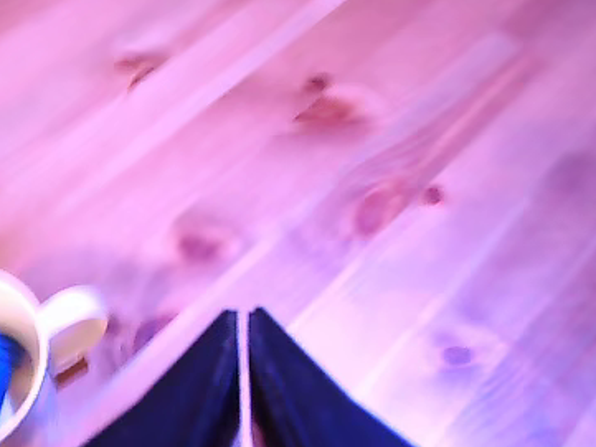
Is point (124, 299) less than 200 mm from the camera?
A) Yes
B) No
Answer: B) No
Is point (223, 360) less than 200 mm from the camera?
A) No
B) Yes
Answer: B) Yes
Is point (293, 241) less than 800 mm from the camera?
A) No
B) Yes
Answer: B) Yes
Is point (542, 235) less than 990 mm from the camera?
A) No
B) Yes
Answer: B) Yes
Is point (390, 81) less than 800 mm from the camera?
A) Yes
B) No
Answer: A) Yes
Is point (515, 231) less than 230 mm from the camera?
A) Yes
B) No
Answer: B) No
Depth of point (2, 411) from the viewer?
A) 366 mm
B) 528 mm
C) 762 mm
D) 254 mm
Answer: A) 366 mm
What distance is there between point (124, 299) and point (293, 241)?
A) 24 mm
B) 49 mm
C) 103 mm
Answer: C) 103 mm
